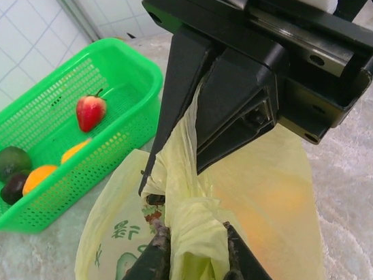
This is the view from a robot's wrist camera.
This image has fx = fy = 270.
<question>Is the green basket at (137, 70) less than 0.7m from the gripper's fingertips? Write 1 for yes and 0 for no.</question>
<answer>1</answer>
